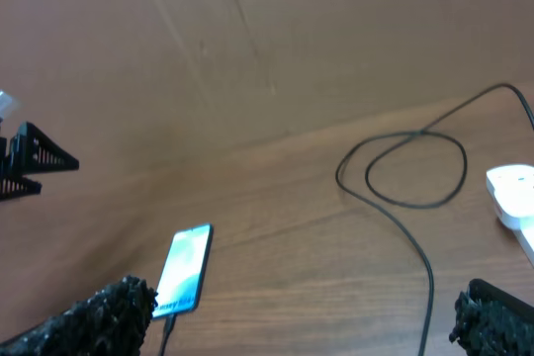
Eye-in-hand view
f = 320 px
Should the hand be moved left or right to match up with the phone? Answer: left
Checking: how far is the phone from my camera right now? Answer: 18.6 inches
